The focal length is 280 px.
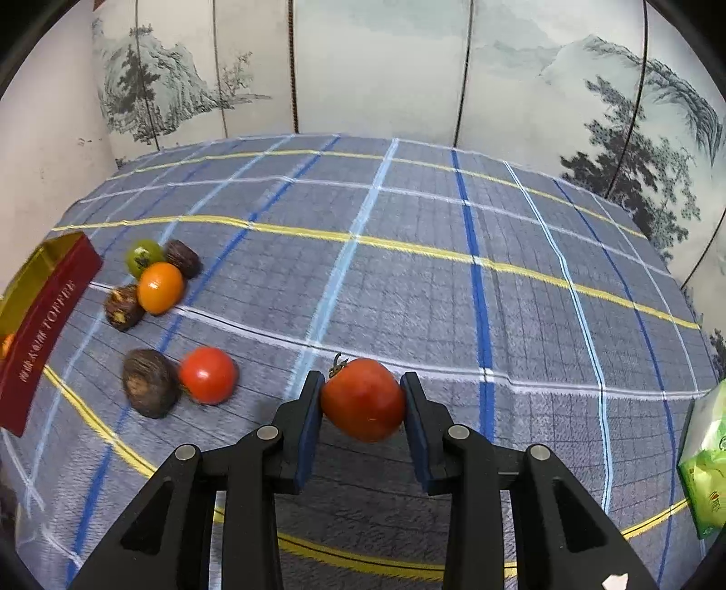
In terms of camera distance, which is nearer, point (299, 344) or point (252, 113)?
point (299, 344)

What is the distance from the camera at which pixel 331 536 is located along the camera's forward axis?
0.311 feet

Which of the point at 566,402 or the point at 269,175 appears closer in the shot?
the point at 566,402

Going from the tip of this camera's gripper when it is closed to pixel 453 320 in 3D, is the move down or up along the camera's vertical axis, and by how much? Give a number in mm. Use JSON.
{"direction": "up", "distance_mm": 28}

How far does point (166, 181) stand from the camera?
0.358m

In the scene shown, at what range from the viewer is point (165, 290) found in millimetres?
165

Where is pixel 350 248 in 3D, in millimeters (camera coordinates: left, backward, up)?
(8, -223, 48)

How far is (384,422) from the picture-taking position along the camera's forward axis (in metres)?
0.096

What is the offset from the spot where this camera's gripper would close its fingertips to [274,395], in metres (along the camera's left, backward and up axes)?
(0.048, -0.012, -0.011)

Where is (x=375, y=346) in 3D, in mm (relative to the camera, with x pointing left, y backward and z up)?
(-9, -163, -23)

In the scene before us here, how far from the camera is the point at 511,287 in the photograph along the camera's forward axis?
7.80 inches

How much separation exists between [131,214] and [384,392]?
427mm

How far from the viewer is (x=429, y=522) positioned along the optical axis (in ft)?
0.324

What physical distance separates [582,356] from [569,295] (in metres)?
0.065

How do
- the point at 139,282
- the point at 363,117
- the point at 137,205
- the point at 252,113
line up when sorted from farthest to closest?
the point at 252,113 > the point at 363,117 > the point at 137,205 > the point at 139,282

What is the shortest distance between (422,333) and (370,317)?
3.5 cm

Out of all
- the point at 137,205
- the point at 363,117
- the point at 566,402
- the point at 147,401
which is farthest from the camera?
the point at 363,117

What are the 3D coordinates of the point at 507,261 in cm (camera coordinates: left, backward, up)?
(-12.9, -21.9, 4.1)

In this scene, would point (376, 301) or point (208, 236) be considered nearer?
point (376, 301)

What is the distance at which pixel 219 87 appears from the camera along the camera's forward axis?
77.9cm

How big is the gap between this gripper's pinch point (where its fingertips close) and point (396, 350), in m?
0.040

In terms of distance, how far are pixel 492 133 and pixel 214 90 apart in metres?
1.095

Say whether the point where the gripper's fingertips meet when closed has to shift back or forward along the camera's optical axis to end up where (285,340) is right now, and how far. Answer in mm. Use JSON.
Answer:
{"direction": "forward", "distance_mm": 36}

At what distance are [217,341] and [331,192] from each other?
0.204 meters

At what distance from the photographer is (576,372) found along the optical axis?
0.485 ft

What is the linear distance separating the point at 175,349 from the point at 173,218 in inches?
7.94

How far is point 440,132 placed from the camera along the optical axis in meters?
0.670
